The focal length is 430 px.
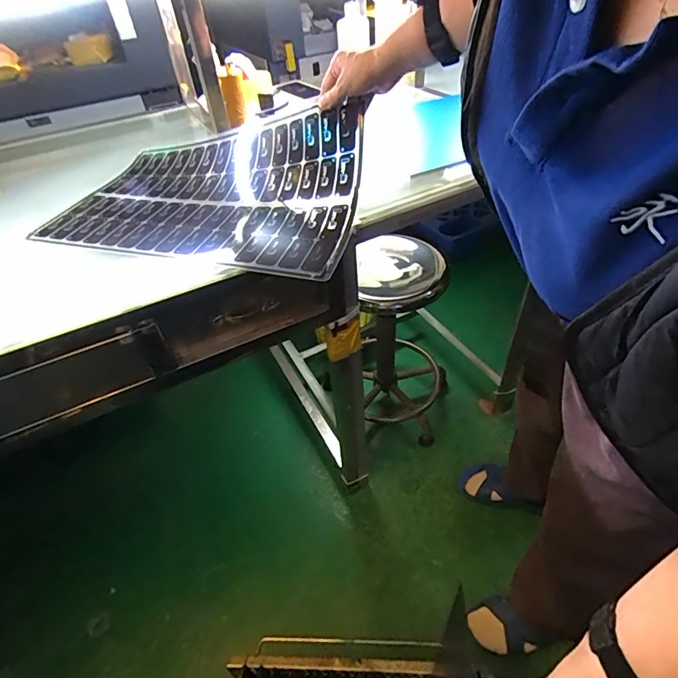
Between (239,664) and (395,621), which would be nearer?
(239,664)

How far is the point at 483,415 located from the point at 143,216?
105.9cm

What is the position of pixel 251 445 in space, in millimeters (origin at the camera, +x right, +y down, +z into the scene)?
(-261, 315, 1274)

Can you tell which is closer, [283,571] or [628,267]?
[628,267]

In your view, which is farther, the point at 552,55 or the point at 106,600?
the point at 106,600

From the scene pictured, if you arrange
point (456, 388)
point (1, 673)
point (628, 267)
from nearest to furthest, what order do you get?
point (628, 267), point (1, 673), point (456, 388)

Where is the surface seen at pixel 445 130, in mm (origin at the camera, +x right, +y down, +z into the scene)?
(284, -560, 1150)

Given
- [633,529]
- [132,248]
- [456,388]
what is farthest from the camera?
[456,388]

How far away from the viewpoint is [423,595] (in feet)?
3.14

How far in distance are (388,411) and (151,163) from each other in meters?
0.90

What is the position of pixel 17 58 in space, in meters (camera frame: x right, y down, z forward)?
(-1.540, -1.341, 2.054)

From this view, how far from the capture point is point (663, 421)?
22.3cm

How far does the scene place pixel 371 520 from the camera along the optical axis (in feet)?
3.56

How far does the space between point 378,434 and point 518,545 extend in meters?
0.45

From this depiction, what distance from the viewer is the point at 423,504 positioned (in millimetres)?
1115

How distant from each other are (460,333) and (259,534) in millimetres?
1052

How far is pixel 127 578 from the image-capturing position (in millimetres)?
1048

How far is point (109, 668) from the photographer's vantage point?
0.93 m

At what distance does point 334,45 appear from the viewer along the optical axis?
235.1cm

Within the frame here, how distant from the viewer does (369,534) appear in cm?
106.4

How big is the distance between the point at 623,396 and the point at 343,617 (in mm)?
930

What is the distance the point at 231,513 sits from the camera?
3.792ft

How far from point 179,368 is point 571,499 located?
21.79 inches
